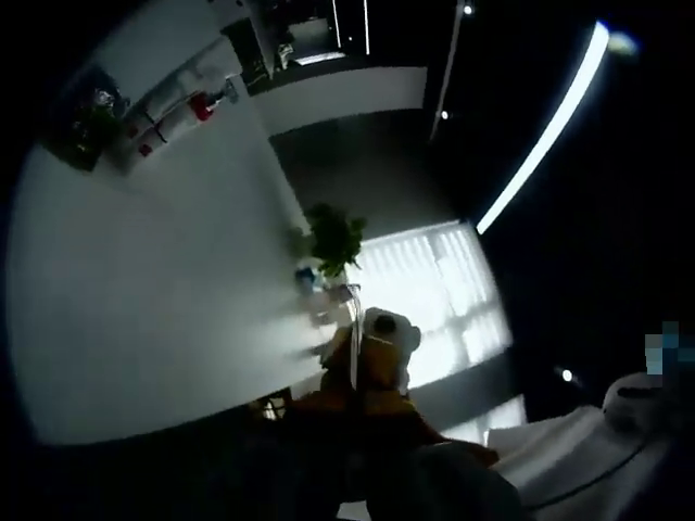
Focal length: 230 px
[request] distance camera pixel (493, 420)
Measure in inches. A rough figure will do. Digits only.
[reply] 83
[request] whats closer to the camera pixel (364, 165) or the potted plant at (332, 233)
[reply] potted plant at (332, 233)
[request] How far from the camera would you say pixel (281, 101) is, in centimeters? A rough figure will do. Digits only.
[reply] 195
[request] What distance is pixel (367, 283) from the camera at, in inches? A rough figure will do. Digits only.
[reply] 100
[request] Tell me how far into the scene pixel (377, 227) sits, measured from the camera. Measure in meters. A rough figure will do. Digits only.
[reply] 2.66
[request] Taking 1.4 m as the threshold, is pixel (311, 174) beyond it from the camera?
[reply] yes
